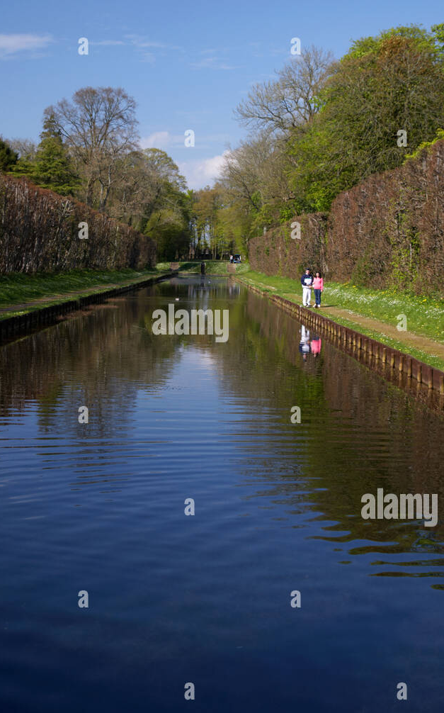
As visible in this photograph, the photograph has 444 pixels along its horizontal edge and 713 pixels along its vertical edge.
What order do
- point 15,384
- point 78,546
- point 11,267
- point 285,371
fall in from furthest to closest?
point 11,267
point 285,371
point 15,384
point 78,546

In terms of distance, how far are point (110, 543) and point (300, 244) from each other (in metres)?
47.2

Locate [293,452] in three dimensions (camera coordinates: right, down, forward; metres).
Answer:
(0.73, 0.98, 9.51)

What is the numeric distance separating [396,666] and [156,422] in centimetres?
662

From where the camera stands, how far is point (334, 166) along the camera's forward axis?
45.8m

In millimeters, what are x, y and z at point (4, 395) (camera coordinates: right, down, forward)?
(-3033, 538, 12810)

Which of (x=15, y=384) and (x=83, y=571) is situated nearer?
(x=83, y=571)

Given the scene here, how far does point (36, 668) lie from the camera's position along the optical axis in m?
4.43

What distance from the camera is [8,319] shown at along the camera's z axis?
23.0 metres

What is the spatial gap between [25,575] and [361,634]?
2.11 metres

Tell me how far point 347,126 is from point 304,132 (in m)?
18.0

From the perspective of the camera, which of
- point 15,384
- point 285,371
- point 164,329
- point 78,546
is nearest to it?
point 78,546

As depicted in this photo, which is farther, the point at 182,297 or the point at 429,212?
the point at 182,297

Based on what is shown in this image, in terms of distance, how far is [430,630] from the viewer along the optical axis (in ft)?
16.3

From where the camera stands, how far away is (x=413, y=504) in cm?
755

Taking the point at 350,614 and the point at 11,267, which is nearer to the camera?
the point at 350,614

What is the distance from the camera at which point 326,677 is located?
4394 mm

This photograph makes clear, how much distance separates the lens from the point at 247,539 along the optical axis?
6514 mm

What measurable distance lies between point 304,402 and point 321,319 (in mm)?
15029

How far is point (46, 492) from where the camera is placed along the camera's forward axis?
7611 millimetres

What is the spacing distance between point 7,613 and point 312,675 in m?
1.76

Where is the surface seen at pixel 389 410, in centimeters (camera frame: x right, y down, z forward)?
(224, 72, 1248)

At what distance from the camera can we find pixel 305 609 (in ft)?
17.2
